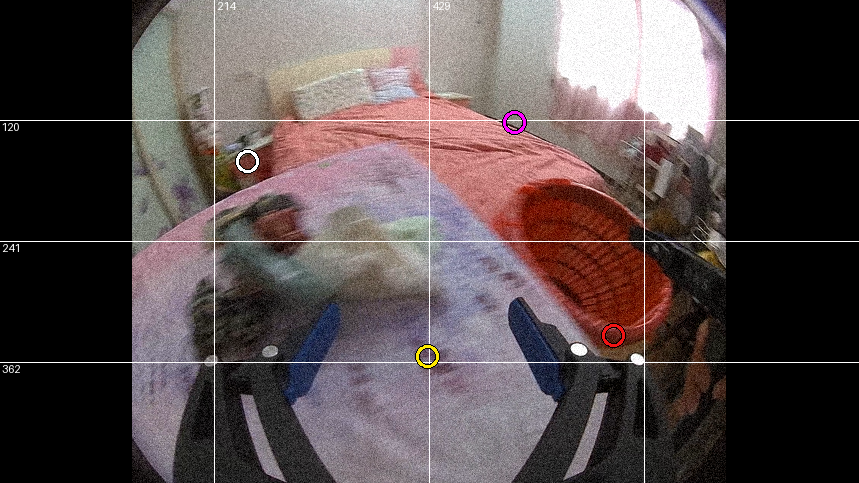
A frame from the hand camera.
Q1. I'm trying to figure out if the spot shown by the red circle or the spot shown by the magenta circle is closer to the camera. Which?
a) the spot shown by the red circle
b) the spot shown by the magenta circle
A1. a

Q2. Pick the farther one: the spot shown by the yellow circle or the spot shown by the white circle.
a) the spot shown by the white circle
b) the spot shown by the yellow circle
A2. a

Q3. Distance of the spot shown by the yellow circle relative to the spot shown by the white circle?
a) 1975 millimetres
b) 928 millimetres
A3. a

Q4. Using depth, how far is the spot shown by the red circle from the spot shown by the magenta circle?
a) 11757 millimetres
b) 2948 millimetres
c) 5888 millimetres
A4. b

